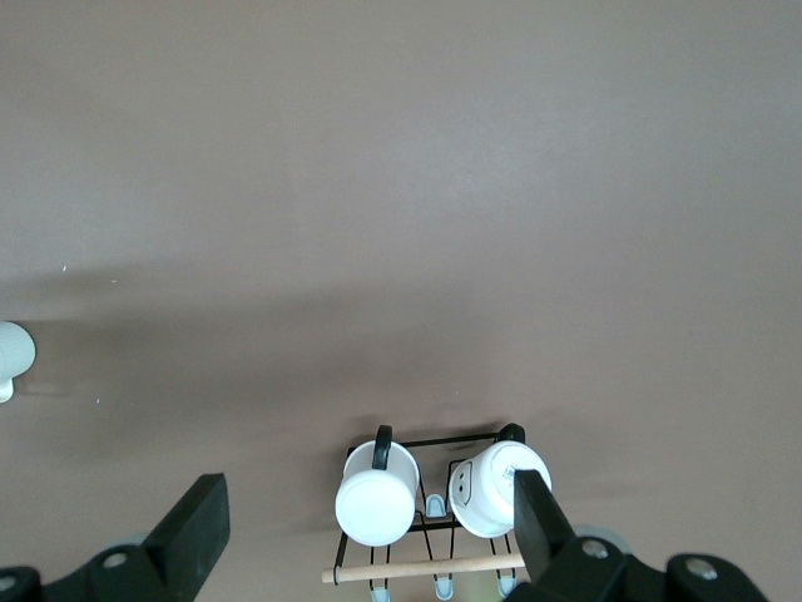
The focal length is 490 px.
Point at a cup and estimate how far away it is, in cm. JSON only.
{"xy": [374, 507], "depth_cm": 53.5}
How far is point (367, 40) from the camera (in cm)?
57.8
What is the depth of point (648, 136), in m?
0.59
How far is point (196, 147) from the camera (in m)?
0.60
